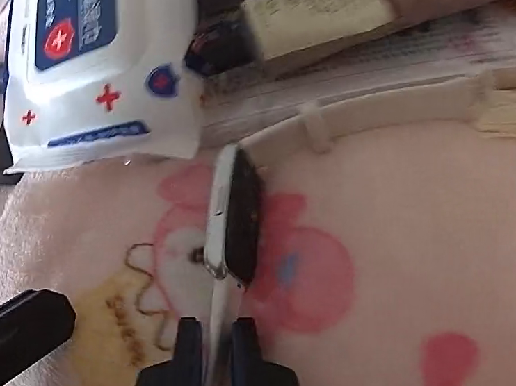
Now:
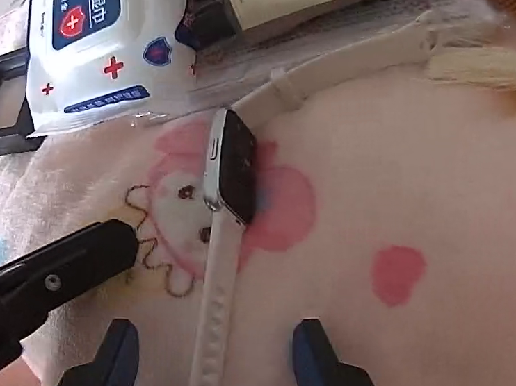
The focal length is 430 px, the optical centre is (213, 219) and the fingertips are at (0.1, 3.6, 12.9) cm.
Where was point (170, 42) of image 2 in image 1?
[177, 70]
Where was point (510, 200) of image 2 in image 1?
out of view
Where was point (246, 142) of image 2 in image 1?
[253, 190]
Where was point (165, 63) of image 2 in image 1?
[171, 95]
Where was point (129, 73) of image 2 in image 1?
[127, 104]
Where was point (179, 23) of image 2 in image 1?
[188, 47]
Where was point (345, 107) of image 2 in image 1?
[381, 159]
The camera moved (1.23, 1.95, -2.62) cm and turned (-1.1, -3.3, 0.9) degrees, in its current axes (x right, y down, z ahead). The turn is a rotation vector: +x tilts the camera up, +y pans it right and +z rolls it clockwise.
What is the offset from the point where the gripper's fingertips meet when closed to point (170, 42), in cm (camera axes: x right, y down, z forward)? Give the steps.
Match in image 1: (177, 70)
Lens distortion: significant, but it mostly cancels in the depth
With the camera's turn undone = (177, 70) rotated by (1.1, 3.3, -0.9) degrees = (199, 62)
Disparity in x = 199 - 170 = 29 px
Pixels from centre = 199 - 213 = -14 px
Depth = (focal length * move right - pixels from centre * move ahead) / disparity = (430 * 1.23 - (-14) * (-2.62)) / 29 = (528.9 - 36.68) / 29 = 492.22 / 29 = 17.0 cm
Right of the camera ≈ -1.8 cm
Down from the camera ≈ -7.5 cm
From the fingertips = (right, down, depth) - fingertips = (-1.8, -7.5, 17.0) - (0.1, 3.6, 12.9) = (-1.9, -11.1, 4.1) cm
Is that point where the fingertips would close? no
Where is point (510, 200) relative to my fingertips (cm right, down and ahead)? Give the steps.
Match in image 1: out of view, so can't triangulate
Estimated depth ≈ 11.2 cm
Right of the camera ≈ 9.4 cm
Down from the camera ≈ -0.6 cm
From the fingertips = (right, down, depth) - fingertips = (9.4, -0.6, 11.2) - (0.1, 3.6, 12.9) = (9.3, -4.2, -1.7) cm
Is that point where the fingertips would close? no
